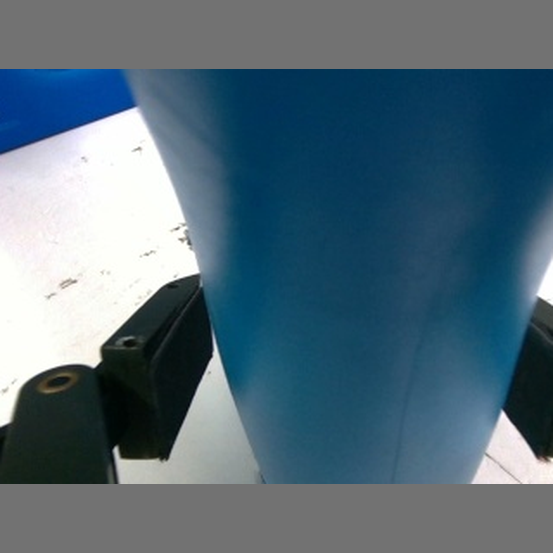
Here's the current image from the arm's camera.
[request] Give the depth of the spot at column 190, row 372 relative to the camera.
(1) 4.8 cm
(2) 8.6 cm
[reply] 2
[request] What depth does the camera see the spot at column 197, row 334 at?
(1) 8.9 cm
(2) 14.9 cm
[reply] 1
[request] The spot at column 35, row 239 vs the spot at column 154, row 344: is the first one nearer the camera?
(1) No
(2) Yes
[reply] 1
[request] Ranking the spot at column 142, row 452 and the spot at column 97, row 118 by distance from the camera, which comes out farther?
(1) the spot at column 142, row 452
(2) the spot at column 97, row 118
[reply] 2
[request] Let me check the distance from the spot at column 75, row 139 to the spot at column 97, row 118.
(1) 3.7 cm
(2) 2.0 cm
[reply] 1
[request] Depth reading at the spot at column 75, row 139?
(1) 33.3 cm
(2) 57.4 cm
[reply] 1
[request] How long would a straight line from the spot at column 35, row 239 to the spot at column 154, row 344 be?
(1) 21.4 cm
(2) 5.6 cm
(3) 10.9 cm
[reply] 1
